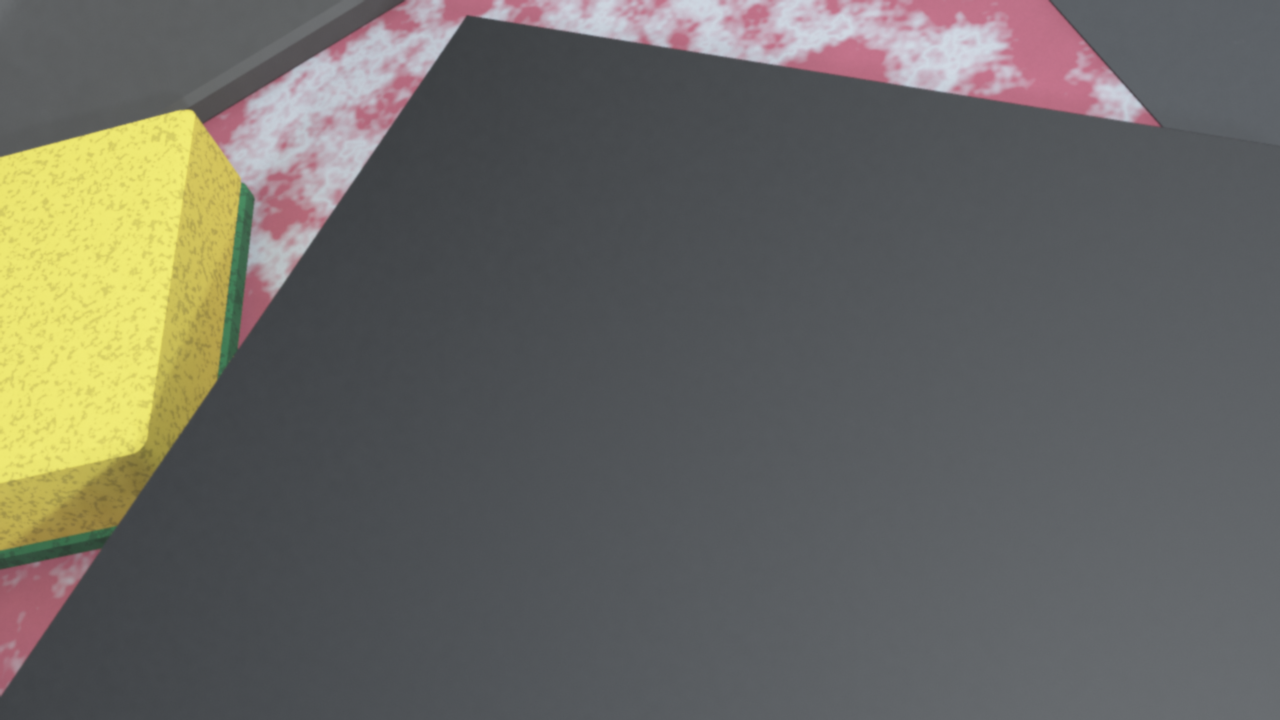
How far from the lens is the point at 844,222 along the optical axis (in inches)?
10.90

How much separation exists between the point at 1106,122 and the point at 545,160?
101mm

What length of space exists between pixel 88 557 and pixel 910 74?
20.3 centimetres

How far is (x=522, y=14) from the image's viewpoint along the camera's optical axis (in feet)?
1.32

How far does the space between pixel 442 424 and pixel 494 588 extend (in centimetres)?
3.4

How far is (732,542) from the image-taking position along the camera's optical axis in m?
0.25

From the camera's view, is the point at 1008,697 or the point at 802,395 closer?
the point at 1008,697

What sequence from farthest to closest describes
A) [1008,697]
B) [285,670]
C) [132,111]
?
[132,111] → [285,670] → [1008,697]

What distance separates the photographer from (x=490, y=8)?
1.339ft

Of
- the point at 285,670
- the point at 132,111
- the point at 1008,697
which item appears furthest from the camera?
the point at 132,111

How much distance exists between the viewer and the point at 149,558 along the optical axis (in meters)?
0.28

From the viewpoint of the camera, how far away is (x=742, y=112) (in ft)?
0.98

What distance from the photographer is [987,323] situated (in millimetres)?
257

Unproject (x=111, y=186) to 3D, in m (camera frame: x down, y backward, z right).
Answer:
(-0.038, -0.359, -0.116)

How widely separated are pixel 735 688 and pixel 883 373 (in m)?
0.06

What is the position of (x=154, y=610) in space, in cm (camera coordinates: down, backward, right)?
(4.1, -27.1, -8.0)

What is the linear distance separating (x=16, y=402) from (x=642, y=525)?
14.7 cm

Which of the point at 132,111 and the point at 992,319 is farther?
the point at 132,111

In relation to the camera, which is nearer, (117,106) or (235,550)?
(235,550)

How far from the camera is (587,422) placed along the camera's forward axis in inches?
10.56

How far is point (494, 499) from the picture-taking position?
265 millimetres

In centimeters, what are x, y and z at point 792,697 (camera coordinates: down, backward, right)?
(4.8, -23.1, 2.1)

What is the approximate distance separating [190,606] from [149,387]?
0.222ft
